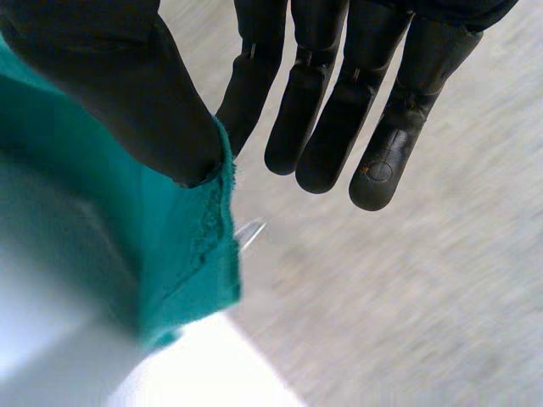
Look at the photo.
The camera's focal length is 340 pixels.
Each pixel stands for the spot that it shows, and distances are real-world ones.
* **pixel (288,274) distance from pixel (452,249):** 0.246 m.
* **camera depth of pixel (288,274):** 0.524 m.
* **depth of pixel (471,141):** 0.476 m.
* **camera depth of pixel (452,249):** 0.486 m.
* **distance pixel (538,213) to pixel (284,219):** 0.360 m.
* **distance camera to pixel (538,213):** 0.467 m.
